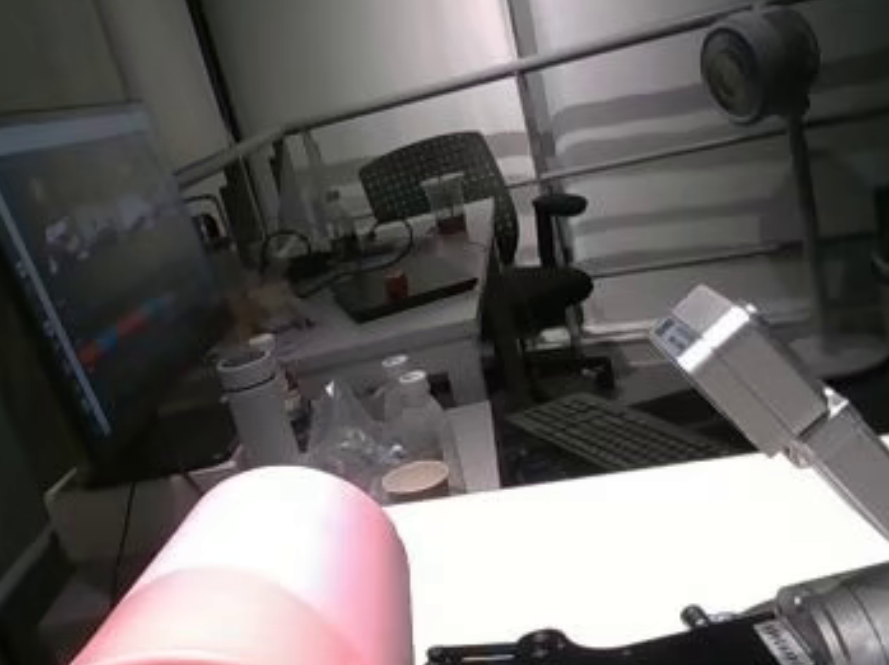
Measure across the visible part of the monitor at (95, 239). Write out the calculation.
Real size ≈ 36.3 cm
Opposite edges: (34, 113), (168, 391)
Size in the image = √((168 - 34)² + (391 - 113)²) = 309 px
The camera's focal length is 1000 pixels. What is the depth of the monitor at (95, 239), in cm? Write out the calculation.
Distance = focal length · real size / size in the image = 1000 · 36.3 / 309 = 117.5 cm
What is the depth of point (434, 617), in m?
0.641
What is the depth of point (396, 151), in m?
3.248
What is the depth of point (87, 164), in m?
1.251
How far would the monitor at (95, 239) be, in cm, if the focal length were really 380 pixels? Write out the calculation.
Distance = focal length · real size / size in the image = 380 · 36.3 / 309 = 44.6 cm
